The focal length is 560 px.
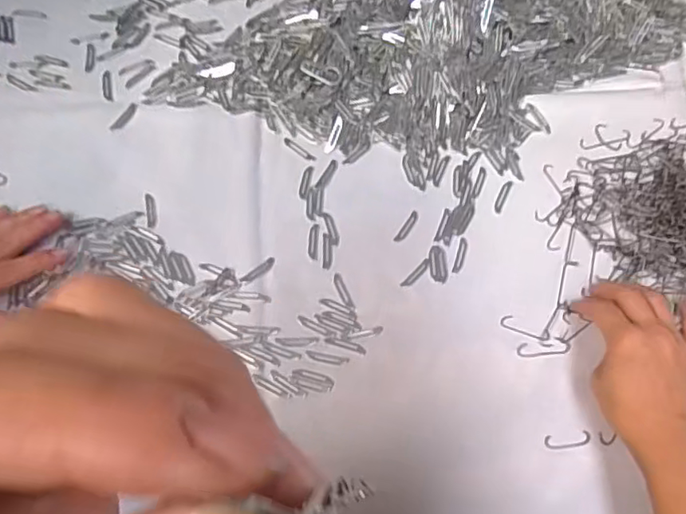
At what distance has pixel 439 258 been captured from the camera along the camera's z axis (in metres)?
0.47

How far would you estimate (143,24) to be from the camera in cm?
59.9

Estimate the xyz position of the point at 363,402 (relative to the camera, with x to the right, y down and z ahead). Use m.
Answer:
(0.017, 0.116, 0.432)

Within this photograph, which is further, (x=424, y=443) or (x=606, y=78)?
(x=606, y=78)

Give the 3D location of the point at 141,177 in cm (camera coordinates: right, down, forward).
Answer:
(-17.1, -6.4, 53.7)

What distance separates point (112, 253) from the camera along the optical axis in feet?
1.67

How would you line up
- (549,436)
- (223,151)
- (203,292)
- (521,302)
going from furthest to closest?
1. (223,151)
2. (203,292)
3. (521,302)
4. (549,436)

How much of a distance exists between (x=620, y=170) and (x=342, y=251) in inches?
9.91

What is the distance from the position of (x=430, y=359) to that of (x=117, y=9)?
0.45 metres

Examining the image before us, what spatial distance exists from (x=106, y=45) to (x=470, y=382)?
1.515 feet

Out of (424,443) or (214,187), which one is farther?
(214,187)

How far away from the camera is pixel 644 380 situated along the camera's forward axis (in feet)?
1.07

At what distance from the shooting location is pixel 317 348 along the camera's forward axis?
45.5 centimetres

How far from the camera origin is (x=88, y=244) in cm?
51.9

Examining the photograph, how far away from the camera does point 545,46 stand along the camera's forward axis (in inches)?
20.45

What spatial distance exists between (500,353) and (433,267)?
9.2cm

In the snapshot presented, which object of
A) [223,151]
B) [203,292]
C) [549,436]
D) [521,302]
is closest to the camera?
[549,436]

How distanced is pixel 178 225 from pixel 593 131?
373 mm

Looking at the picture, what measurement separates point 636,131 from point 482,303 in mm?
213

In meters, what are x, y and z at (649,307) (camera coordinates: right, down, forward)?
(0.215, 0.035, 0.364)

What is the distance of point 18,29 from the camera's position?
0.61 m

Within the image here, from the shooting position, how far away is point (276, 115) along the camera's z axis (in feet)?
1.77

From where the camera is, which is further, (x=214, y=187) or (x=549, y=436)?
(x=214, y=187)
